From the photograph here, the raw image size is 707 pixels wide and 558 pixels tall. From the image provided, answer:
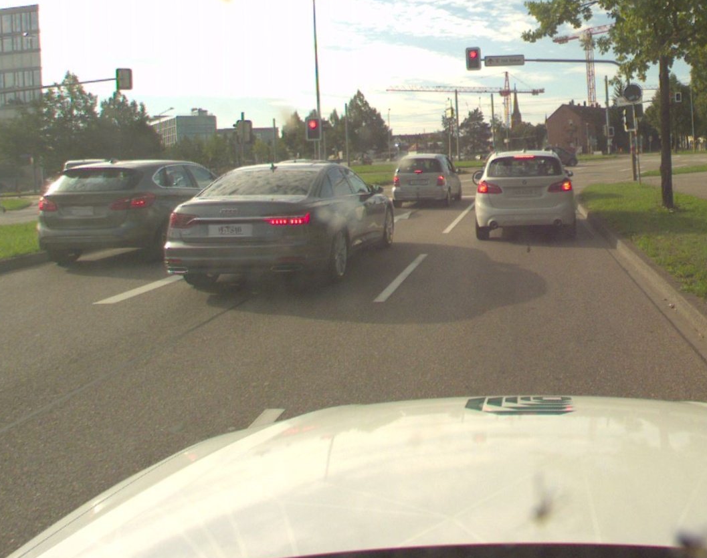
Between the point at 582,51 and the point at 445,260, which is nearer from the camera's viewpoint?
the point at 445,260

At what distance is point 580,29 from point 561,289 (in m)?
10.1

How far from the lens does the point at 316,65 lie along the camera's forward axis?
3214 centimetres

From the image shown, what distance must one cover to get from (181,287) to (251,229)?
0.98 m

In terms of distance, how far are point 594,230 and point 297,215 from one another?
21.8 ft

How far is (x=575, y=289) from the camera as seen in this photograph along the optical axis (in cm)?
688

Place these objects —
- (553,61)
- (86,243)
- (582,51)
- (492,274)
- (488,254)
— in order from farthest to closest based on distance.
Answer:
(553,61), (582,51), (86,243), (488,254), (492,274)

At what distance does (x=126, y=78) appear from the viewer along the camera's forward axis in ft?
105

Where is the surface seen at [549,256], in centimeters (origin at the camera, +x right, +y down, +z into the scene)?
(281, -26, 901)

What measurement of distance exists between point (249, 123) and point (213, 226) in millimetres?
21718

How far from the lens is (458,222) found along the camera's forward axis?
47.9 feet

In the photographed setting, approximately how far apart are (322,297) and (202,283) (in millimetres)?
1275

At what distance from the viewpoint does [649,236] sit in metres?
9.01

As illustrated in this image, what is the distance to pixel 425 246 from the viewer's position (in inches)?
434

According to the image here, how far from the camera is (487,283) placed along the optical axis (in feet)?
25.1

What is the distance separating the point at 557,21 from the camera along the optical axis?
13.1 m

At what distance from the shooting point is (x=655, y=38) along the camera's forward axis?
11310mm

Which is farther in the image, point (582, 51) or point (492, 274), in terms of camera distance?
point (582, 51)

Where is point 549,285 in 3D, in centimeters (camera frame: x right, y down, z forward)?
(224, 11, 725)

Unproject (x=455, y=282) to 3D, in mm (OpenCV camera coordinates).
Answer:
(1248, 59, 7839)

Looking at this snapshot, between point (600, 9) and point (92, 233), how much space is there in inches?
325

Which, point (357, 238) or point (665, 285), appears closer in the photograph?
point (665, 285)

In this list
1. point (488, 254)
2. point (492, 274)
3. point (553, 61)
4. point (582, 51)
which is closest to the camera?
point (492, 274)
